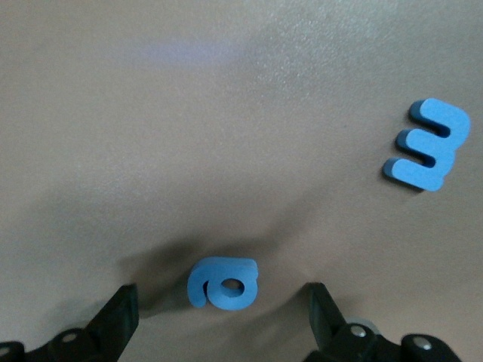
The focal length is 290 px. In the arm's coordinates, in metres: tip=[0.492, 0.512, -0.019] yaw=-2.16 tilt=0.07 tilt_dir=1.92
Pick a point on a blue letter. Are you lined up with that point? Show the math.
Blue letter: pixel (212, 271)
Going straight down, the gripper lands at: (223, 288)
Offset right in the picture ≈ -0.002 m
Offset up in the picture ≈ 0.024 m
Picture right, in the arm's axes = (cos(yaw), sin(yaw)) = (cos(-2.16), sin(-2.16)) = (-0.556, -0.831)
Picture up, in the arm's axes = (-sin(yaw), cos(yaw)) = (0.831, -0.556)
Move = offset right × picture right + offset up × picture up = -0.002 × (-0.556, -0.831) + 0.024 × (0.831, -0.556) = (0.021, -0.012) m
Goal = tip + move = (0.492, 0.512) + (0.021, -0.012) = (0.513, 0.500) m
Distance to move = √(0.021² + (-0.012)²) = 0.024 m
Lined up (within 0.02 m)? 0.024 ≥ 0.02, so no
